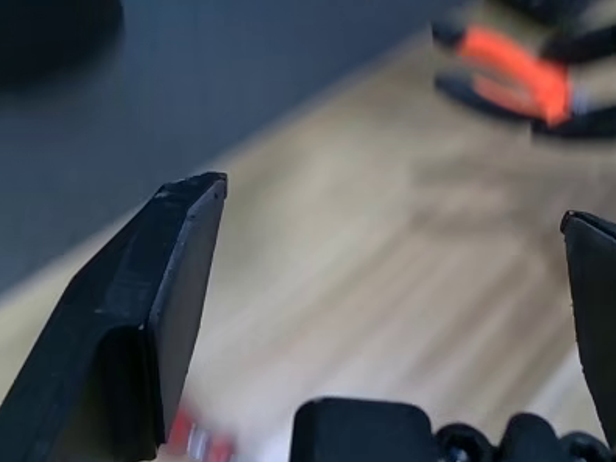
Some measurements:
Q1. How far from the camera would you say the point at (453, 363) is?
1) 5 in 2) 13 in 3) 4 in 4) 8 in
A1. 2)

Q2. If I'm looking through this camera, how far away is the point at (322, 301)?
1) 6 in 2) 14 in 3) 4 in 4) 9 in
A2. 2)

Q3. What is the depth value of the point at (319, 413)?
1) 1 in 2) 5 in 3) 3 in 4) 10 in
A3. 3)

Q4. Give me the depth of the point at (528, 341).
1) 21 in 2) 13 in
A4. 2)

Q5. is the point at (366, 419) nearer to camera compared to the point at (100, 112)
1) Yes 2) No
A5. 1)

